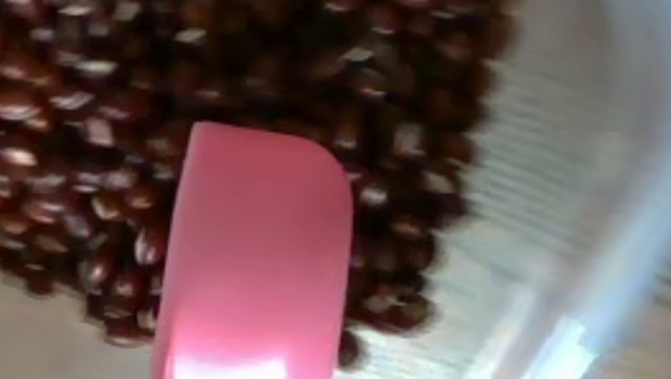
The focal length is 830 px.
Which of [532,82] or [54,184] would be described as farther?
[532,82]

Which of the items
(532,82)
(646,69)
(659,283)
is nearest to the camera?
(646,69)

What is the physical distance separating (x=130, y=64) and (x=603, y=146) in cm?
10.8

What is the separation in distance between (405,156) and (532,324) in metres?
0.086

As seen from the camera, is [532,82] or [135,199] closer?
[135,199]

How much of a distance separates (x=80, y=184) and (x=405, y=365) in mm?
112

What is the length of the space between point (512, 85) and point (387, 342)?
7.2 cm

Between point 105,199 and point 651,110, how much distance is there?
8.4cm

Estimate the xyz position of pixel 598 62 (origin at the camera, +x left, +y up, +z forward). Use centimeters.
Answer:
(-5.1, 2.6, 18.1)

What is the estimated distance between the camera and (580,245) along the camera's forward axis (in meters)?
0.202

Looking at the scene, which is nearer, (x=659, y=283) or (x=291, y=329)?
(x=291, y=329)

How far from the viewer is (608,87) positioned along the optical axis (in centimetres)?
18.3

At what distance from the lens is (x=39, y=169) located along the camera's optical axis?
133 mm

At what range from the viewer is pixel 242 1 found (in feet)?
0.428

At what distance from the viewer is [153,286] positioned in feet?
0.490

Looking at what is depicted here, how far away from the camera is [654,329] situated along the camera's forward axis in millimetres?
215

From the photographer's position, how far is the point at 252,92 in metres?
0.136

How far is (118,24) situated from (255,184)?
0.113 feet

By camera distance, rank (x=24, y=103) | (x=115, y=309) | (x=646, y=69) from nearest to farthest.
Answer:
1. (x=646, y=69)
2. (x=24, y=103)
3. (x=115, y=309)

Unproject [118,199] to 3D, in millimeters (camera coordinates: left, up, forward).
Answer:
(38, -2, 140)

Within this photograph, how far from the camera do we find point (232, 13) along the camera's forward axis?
0.430ft

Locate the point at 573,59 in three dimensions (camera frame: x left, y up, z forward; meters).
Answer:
(-0.046, 0.026, 0.180)

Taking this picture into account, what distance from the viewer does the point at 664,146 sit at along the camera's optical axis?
0.107 m
